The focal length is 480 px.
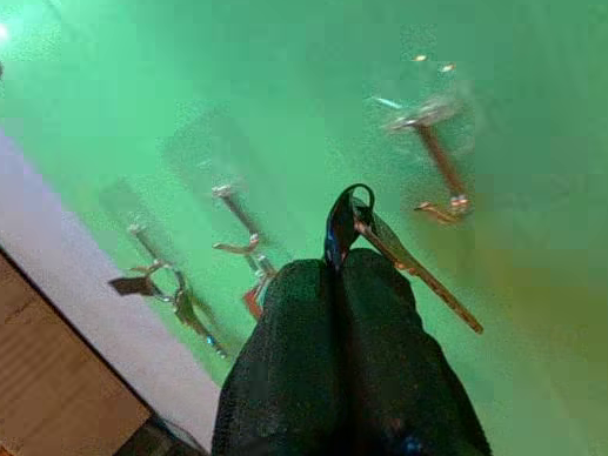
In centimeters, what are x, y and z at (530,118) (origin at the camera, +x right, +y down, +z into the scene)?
(3.9, -1.9, 8.2)

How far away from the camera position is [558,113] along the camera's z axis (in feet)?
0.261

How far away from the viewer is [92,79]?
0.163 m

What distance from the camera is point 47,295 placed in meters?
0.672

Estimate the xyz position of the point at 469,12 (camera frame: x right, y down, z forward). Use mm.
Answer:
(27, -35, 77)

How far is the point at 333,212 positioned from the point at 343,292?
0.022 meters

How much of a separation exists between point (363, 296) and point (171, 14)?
87 mm

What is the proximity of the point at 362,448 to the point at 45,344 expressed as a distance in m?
0.731

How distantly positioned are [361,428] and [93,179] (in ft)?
0.679

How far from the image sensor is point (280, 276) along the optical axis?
89 millimetres

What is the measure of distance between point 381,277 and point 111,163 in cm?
15.5

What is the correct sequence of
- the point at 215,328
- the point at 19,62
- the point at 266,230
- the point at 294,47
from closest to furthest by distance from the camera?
the point at 294,47
the point at 266,230
the point at 19,62
the point at 215,328

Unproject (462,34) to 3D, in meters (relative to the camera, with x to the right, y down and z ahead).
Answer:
(0.026, -0.032, 0.079)

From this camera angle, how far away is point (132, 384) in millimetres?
705

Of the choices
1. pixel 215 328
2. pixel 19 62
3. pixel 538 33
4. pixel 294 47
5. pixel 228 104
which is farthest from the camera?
pixel 215 328

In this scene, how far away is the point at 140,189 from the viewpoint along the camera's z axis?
199 mm

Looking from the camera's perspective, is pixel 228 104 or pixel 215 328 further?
pixel 215 328

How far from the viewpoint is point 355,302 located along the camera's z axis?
0.078 meters

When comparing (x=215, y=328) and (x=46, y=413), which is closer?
(x=215, y=328)

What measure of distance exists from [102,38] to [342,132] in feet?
0.289

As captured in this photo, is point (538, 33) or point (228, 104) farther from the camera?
point (228, 104)

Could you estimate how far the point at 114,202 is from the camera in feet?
0.758

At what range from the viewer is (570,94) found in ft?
0.252
